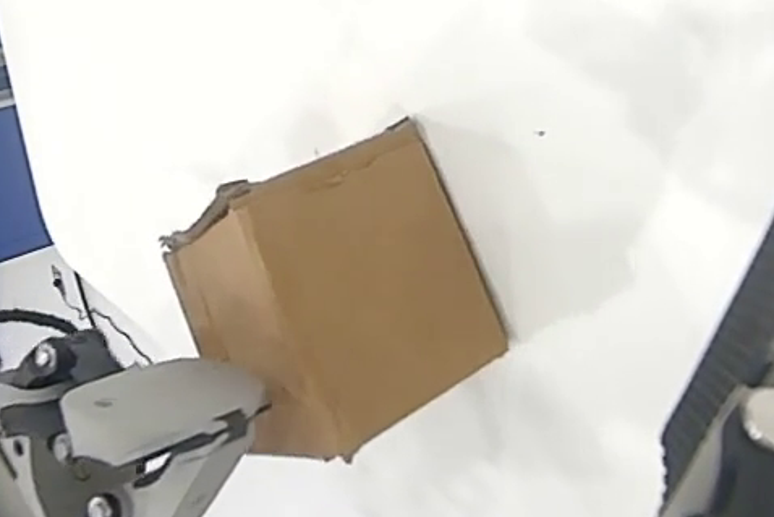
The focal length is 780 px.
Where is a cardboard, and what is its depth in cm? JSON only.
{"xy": [337, 281], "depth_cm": 24.7}
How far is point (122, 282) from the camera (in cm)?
56.8
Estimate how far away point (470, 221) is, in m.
0.274
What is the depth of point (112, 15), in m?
0.460
